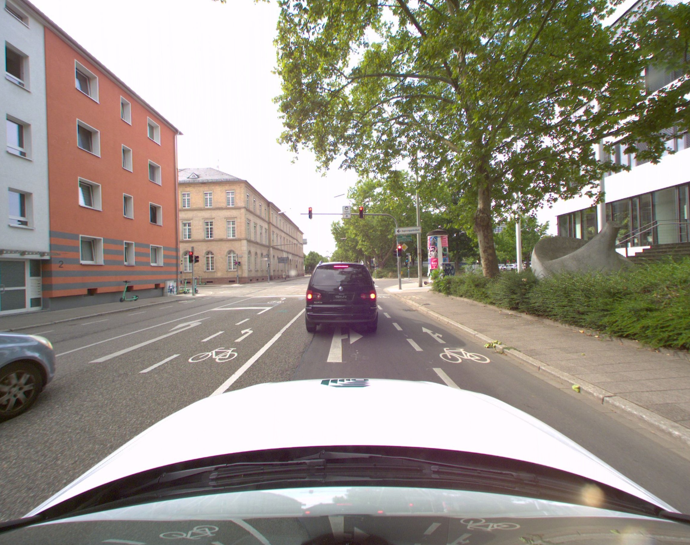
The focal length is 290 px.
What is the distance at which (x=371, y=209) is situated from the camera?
142 feet

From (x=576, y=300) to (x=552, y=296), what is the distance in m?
0.47

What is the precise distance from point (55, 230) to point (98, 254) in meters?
2.58

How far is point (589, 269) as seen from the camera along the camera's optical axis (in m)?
6.28

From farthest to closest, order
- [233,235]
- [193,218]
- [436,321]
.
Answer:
[233,235] > [193,218] > [436,321]

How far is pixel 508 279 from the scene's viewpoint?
8.77 metres

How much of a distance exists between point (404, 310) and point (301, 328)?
4.95 metres

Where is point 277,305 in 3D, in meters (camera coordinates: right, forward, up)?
(-2.99, 12.78, -1.43)

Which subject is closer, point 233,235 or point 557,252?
point 557,252

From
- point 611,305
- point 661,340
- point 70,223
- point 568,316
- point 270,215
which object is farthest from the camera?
point 270,215

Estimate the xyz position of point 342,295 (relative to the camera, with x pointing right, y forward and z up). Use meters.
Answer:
(-0.07, 6.64, -0.51)

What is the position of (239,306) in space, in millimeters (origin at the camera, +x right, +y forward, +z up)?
(-4656, 12755, -1481)

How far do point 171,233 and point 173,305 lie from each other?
859 cm

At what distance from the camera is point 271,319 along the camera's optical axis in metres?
9.15

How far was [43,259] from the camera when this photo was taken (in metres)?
12.0

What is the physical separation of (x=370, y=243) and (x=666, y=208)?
30.4 meters

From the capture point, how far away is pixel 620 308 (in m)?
5.21

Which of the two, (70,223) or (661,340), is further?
(70,223)

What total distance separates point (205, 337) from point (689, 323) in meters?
8.40

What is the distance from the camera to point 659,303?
4678mm

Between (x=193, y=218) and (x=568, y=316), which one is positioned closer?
(x=568, y=316)

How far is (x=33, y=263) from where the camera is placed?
1209 cm

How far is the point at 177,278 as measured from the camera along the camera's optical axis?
2152cm
